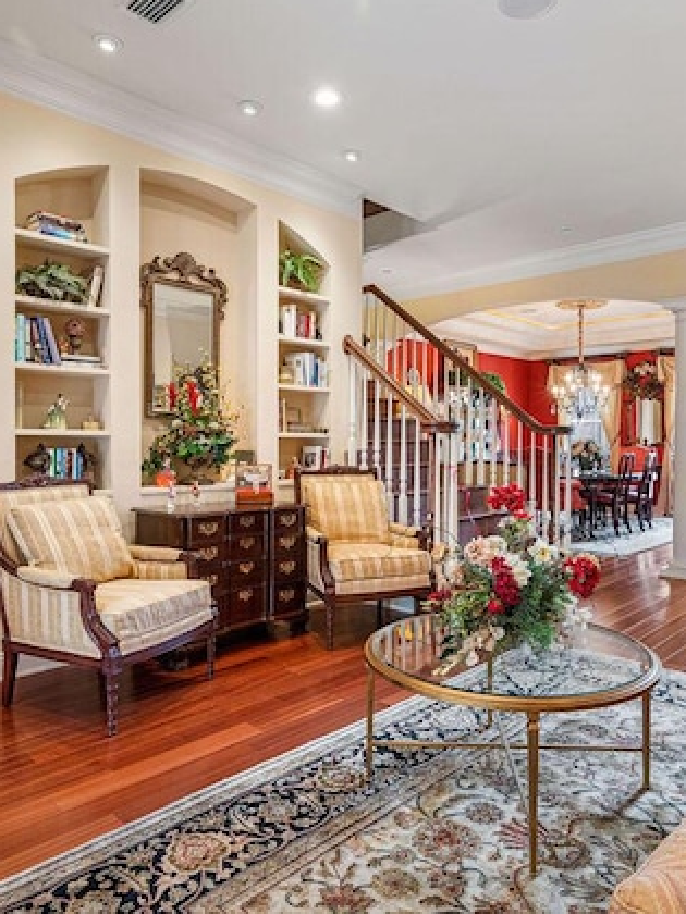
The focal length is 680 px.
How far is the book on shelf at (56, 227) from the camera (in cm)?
377.0
